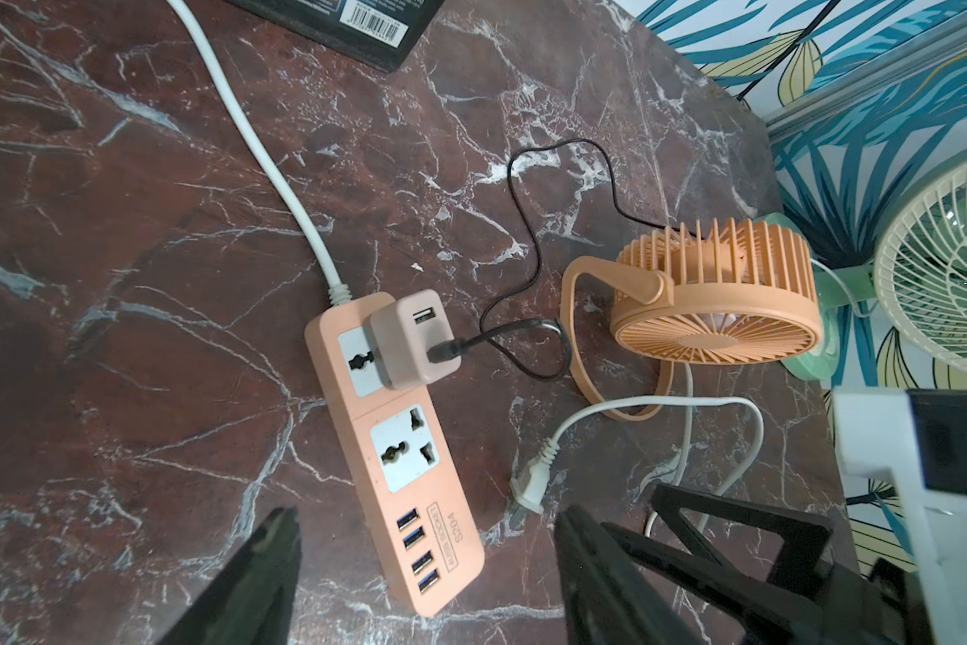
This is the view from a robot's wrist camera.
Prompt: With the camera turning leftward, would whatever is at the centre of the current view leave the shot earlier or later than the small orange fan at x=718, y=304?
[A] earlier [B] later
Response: B

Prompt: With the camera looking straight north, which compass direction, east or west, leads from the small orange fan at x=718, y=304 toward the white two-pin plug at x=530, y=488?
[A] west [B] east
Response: A

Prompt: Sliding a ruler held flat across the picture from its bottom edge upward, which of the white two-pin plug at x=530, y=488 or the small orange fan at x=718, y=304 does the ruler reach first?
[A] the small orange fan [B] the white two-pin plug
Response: B

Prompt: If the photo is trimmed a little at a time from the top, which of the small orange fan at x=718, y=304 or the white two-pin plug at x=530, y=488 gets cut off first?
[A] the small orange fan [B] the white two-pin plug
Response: A

